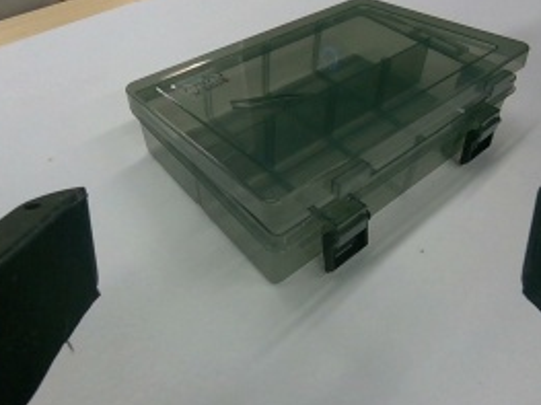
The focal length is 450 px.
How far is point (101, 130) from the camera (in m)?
0.316
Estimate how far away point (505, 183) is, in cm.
25.3
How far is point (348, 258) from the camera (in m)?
0.224
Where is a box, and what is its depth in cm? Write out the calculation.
Pixel: (321, 118)
Edge pixels: (185, 192), (523, 66)
Apparent size = √((523 − 185)² + (192 − 66)²) = 361 px
True size ≈ 21.8 cm
Distance = focal length × true size / apparent size = 450 × 21.8 / 361 = 27.2 cm
